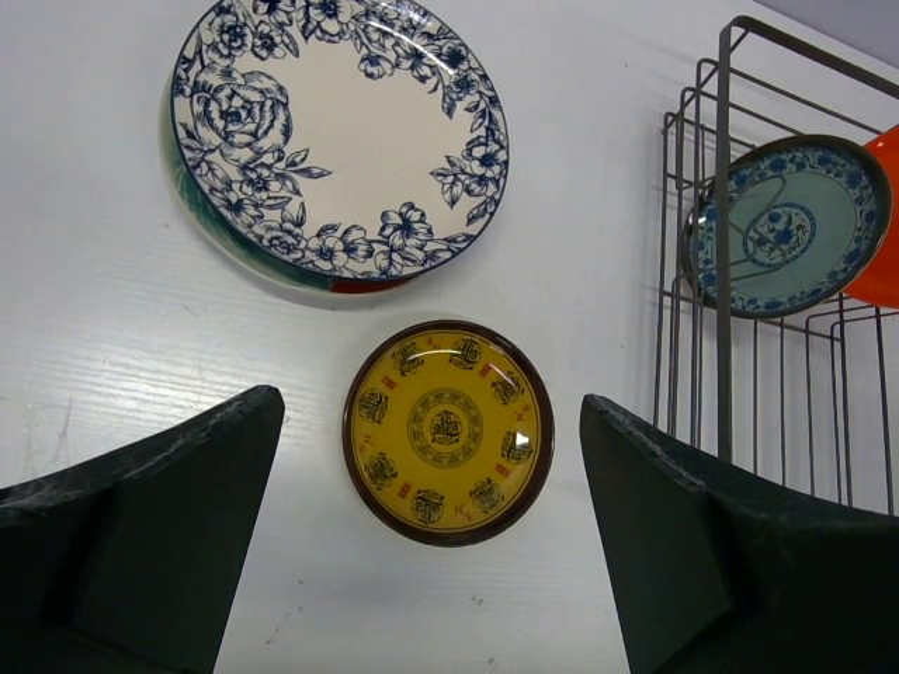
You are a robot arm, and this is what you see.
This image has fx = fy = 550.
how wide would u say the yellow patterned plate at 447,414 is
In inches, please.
5.8 inches.
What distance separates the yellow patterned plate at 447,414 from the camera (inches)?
15.0 inches.
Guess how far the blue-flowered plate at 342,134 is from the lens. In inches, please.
14.3 inches.
